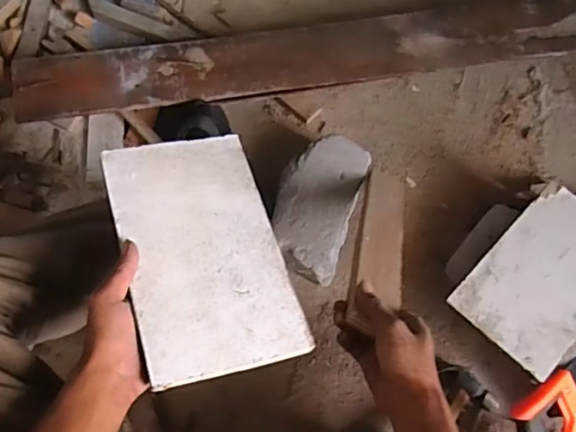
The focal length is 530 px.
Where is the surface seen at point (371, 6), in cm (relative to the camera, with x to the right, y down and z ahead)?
(15.0, -38.2, 97.4)

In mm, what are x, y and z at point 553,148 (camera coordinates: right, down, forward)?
(428, -109, 878)

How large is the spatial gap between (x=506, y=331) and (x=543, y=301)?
7.0cm

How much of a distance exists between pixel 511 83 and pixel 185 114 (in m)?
0.555

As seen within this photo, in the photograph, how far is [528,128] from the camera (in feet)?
2.925

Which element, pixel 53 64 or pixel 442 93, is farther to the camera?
pixel 442 93

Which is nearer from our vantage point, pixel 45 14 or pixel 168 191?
pixel 168 191

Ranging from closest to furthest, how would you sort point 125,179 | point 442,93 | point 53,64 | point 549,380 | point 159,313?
point 159,313 < point 125,179 < point 549,380 < point 53,64 < point 442,93

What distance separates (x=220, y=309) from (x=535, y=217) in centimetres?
49.9

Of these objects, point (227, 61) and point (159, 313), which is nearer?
point (159, 313)

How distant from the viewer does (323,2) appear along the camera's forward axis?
0.974 metres

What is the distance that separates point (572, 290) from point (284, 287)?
439mm

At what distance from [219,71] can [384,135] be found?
28.9cm

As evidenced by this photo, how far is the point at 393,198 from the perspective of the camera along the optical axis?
2.428ft

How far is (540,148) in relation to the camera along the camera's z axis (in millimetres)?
877

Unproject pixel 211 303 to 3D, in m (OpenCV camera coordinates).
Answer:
(-0.071, 0.080, 0.478)

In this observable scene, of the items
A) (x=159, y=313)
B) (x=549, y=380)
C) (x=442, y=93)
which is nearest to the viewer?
(x=159, y=313)

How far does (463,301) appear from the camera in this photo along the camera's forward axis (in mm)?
707

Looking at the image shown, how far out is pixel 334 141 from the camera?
31.39 inches

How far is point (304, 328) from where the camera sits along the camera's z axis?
1.600 feet

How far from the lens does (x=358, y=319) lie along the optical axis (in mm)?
518

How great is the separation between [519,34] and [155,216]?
2.351ft

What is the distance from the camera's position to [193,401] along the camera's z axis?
2.300 ft
